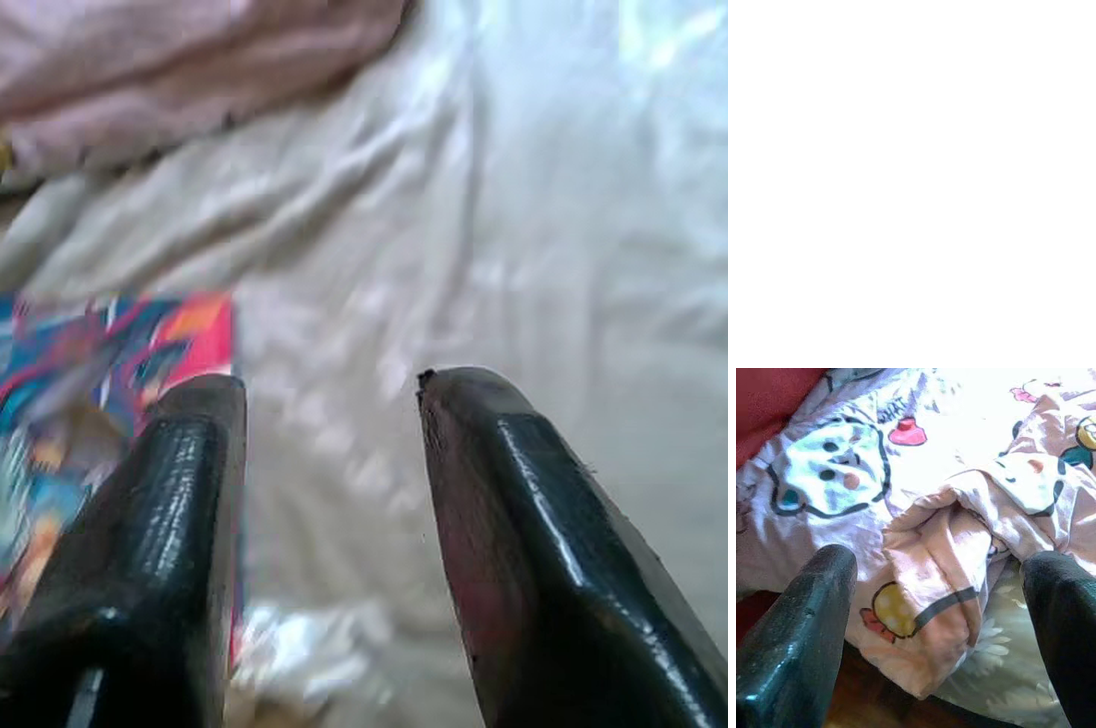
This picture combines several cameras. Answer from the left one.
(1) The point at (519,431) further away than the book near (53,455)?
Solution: No
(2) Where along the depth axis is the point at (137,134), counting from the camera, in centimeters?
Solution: Roughly 45.4 centimeters
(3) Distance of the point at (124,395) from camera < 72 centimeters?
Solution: Yes
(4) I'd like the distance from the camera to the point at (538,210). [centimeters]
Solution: Roughly 48.1 centimeters
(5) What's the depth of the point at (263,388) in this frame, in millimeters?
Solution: Roughly 373 millimeters
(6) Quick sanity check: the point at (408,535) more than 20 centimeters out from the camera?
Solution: Yes
